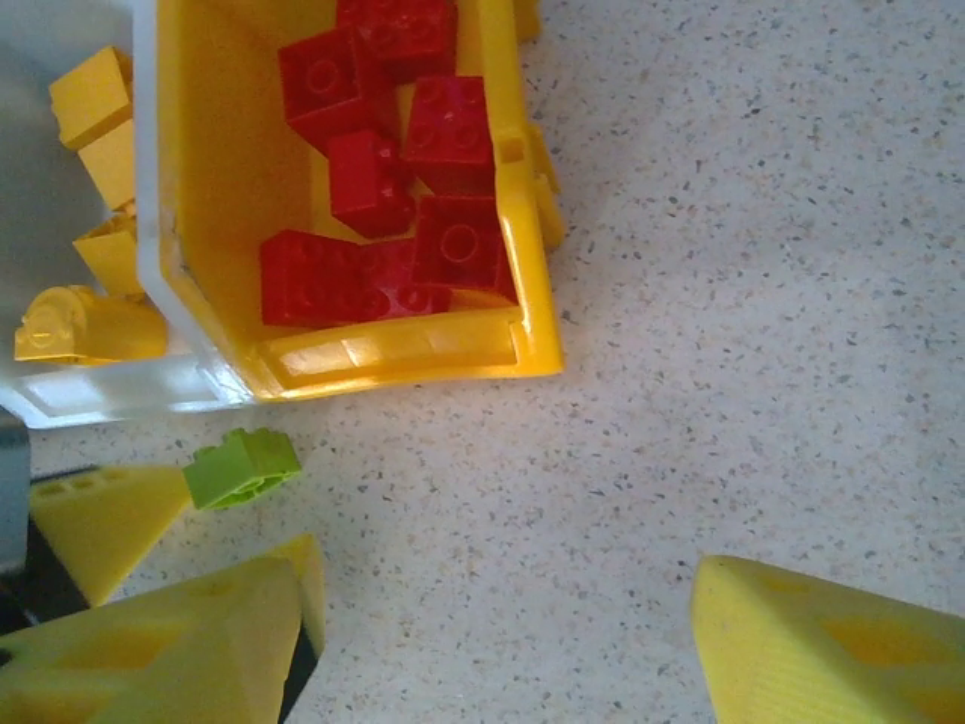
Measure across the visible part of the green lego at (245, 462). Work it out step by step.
Real size ≈ 4.3 cm
Edge pixels: (191, 490), (290, 440)
Size in the image = √((290 − 191)² + (490 − 440)²) = 111 px
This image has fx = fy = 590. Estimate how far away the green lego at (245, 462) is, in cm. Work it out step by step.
Distance from the camera = focal length × real size ÷ size in the image = 590 × 4.3 ÷ 111 = 22.9 cm
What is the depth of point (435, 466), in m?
0.240
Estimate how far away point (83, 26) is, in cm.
25.1
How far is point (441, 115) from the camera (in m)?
0.203
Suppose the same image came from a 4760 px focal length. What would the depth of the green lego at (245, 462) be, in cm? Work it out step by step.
Distance from the camera = focal length × real size ÷ size in the image = 4760 × 4.3 ÷ 111 = 184.4 cm
